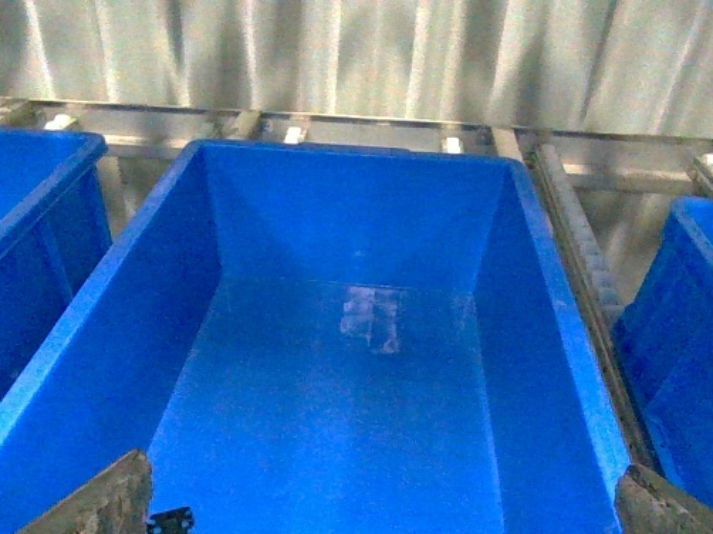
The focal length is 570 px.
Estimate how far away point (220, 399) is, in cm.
56.2
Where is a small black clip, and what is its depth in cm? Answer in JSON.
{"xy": [168, 526], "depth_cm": 44.4}
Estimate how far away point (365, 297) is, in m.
0.706
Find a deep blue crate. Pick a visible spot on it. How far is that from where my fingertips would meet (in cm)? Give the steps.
Where the fingertips would meet: pixel (377, 468), depth ≈ 10.2 cm
Deep blue crate: pixel (335, 340), depth ≈ 64.2 cm
Forward = object depth − fingertip depth = 64.2 − 10.2 = 54.0 cm
Right of the fingertips ≈ 0.1 cm
Down from the fingertips ≈ -3.1 cm
Distance = √(forward² + right² + down²) = √(54.0² + 0.1² + (-3.1)²) = 54.1 cm
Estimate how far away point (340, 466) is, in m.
0.503
